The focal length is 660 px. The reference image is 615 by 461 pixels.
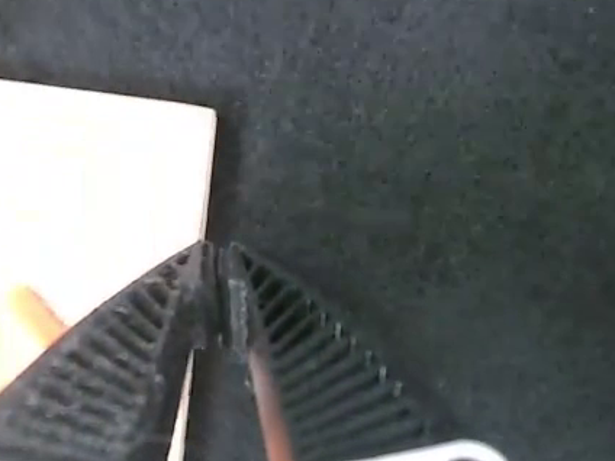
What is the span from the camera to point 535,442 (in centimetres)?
14.3

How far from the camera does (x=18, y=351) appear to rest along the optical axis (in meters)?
0.125

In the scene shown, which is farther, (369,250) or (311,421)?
(369,250)

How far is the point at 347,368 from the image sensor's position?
0.323 feet

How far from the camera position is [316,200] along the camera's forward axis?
12.6 centimetres

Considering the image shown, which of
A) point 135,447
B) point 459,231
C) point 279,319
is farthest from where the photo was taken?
point 459,231

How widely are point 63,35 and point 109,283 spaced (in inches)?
1.88

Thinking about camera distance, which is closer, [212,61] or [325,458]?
[325,458]

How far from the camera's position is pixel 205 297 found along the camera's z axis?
12.0cm

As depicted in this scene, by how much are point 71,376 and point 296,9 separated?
0.072 metres

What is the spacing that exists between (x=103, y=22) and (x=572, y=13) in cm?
8.4

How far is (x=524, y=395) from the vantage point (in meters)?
0.140

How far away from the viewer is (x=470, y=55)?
120 millimetres

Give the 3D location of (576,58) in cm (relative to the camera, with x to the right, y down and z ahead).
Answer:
(4.8, -3.1, 12.1)

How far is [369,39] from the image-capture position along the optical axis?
4.65 inches

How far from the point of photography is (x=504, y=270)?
13.2cm

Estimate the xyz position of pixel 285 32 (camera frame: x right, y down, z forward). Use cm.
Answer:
(-0.4, -3.6, 11.7)

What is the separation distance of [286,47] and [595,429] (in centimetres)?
9.9

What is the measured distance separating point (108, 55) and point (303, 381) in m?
0.068

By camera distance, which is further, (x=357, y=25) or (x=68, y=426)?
(x=357, y=25)

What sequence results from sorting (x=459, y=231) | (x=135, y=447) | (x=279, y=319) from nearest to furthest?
(x=135, y=447) < (x=279, y=319) < (x=459, y=231)

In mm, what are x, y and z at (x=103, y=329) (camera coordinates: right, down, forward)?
(-32, 15, 102)
